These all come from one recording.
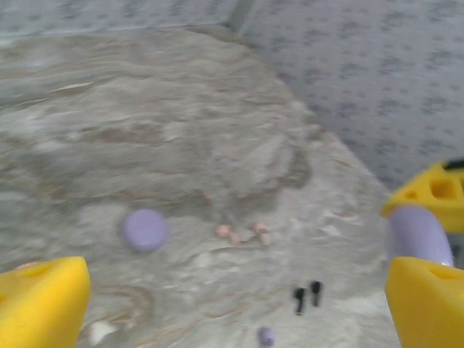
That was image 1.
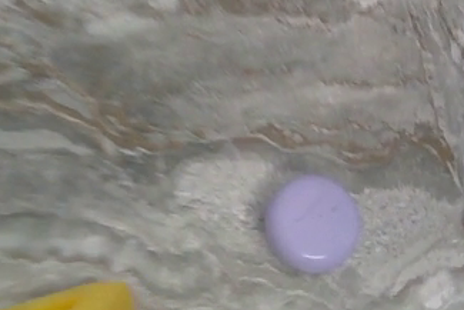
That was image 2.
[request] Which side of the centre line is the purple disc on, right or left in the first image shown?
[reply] left
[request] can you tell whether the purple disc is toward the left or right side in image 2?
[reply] right
